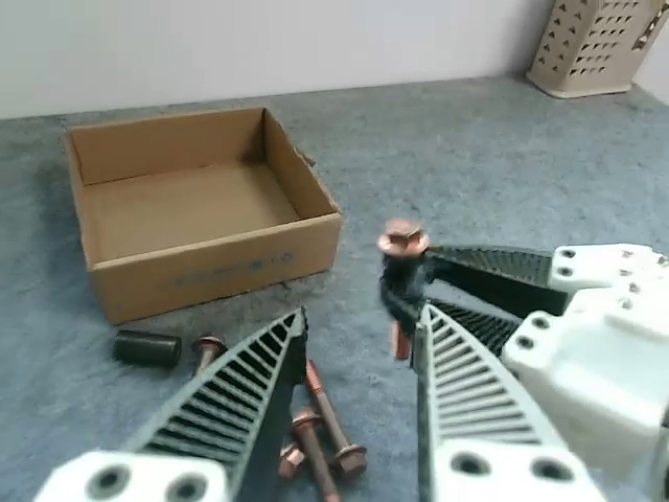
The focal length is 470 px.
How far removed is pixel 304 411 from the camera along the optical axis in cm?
24.7

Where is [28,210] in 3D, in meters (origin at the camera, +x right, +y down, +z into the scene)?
(-0.227, -0.030, 0.351)

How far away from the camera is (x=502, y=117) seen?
0.526 metres

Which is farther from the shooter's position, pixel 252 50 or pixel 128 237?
pixel 252 50

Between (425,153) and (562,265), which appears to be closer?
(562,265)

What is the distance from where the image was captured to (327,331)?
0.301 metres

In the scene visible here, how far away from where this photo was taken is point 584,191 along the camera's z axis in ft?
1.440

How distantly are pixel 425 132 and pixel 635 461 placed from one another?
40.7 cm

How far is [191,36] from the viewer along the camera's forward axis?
0.442 meters

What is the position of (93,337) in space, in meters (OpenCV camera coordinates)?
(-0.143, 0.051, 0.281)

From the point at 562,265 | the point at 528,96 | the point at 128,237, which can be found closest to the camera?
the point at 562,265

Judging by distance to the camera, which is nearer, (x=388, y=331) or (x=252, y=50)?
(x=388, y=331)

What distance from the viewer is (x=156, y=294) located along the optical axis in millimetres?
279

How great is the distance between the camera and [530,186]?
43.7 cm

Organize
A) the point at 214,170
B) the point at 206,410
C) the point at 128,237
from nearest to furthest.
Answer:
the point at 206,410, the point at 128,237, the point at 214,170

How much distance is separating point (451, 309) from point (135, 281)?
0.181 meters

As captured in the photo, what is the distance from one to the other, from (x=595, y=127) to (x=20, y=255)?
56.6cm

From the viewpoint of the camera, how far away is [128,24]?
1.359 feet

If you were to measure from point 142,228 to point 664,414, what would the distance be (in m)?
0.324

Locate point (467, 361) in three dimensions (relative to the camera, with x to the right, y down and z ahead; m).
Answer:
(0.029, 0.024, 0.102)

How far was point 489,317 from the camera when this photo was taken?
165mm

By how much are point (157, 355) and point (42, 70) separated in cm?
30.5

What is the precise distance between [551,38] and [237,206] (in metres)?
0.469
